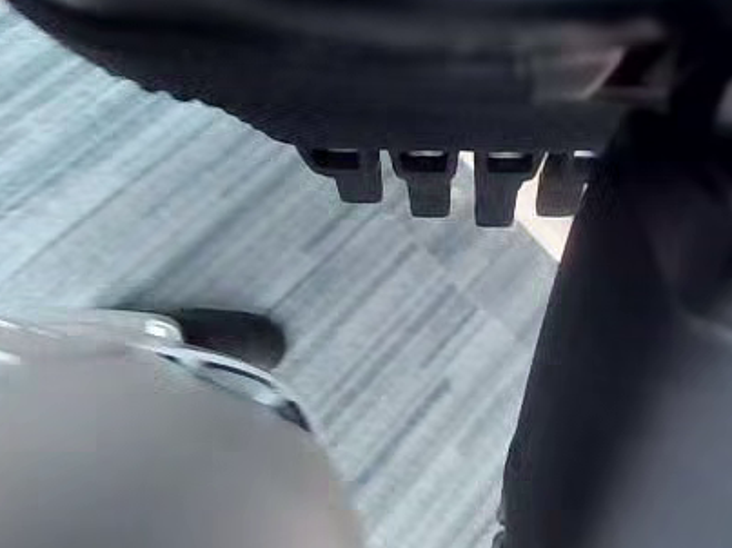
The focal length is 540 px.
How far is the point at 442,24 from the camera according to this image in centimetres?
4.5

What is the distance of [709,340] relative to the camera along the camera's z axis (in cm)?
4.4

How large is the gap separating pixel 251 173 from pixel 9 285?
0.243 m

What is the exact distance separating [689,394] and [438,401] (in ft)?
1.947

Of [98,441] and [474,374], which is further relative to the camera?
[474,374]

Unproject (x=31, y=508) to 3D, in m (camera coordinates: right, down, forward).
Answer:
(-0.070, 0.050, 0.130)

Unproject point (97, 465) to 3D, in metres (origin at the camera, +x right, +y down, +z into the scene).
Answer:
(-0.068, 0.049, 0.155)

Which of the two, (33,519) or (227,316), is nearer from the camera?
(33,519)

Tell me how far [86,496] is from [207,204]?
49.8 centimetres

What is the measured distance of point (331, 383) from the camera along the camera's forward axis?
0.608m

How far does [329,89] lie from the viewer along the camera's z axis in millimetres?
61

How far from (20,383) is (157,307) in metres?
0.421

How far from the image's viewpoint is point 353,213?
0.634 m

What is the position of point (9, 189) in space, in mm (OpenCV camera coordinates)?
(-333, -80, 592)

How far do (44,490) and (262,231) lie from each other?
490mm

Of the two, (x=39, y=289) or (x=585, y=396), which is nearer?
(x=585, y=396)

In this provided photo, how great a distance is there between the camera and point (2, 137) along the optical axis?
1.959ft

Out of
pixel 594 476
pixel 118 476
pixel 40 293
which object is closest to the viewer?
pixel 594 476

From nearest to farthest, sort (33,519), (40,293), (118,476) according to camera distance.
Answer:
(33,519)
(118,476)
(40,293)

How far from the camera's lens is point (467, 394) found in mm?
627

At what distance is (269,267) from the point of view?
2.015 ft

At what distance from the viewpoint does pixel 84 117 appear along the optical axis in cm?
60.8

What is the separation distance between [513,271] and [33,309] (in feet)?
1.628
